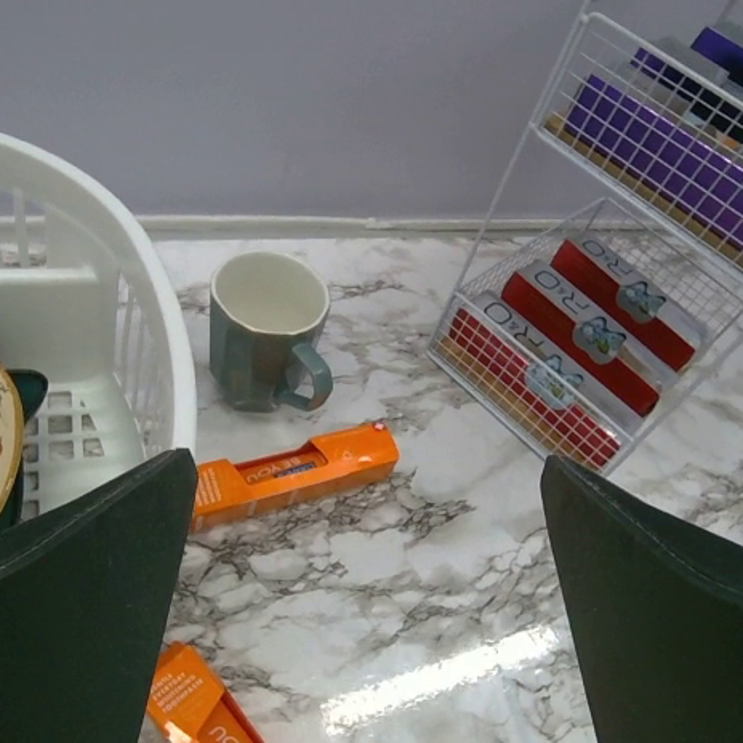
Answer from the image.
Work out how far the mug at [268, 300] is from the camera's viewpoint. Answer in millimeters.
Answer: 462 mm
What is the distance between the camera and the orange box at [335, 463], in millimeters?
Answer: 460 mm
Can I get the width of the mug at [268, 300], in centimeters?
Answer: 7.7 cm
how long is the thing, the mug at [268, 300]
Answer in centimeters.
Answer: 12.2 cm
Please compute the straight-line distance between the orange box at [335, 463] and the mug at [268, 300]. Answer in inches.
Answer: 5.1 in
